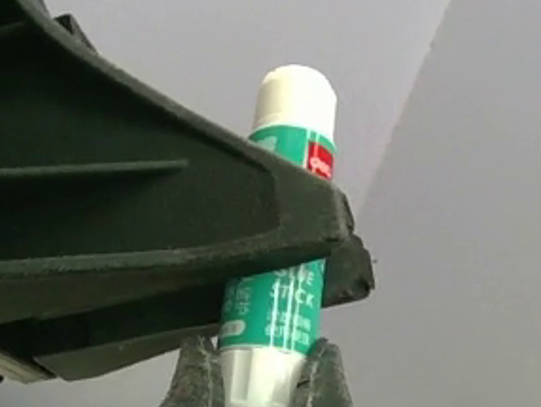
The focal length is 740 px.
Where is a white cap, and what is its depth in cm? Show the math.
Location: (297, 97)
Edges: (258, 94), (336, 106)
Size in the image = √((336 − 258)² + (106 − 94)²) = 79 px
Real size ≈ 1.7 cm
Depth = focal length × real size / size in the image = 740 × 1.7 / 79 = 15.9 cm
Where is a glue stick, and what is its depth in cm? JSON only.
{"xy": [273, 311], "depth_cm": 13.5}
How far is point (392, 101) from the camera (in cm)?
80.3
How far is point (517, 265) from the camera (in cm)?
71.5
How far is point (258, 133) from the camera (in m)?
0.15
